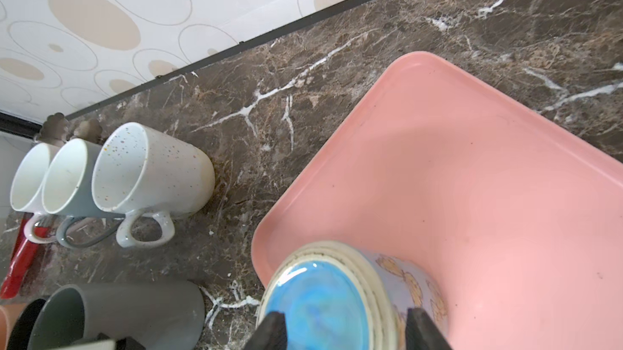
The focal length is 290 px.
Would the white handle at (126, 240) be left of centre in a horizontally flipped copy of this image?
no
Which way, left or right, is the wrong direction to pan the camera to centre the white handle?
right
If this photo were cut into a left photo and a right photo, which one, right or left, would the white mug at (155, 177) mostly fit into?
left
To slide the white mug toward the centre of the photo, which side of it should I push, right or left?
left
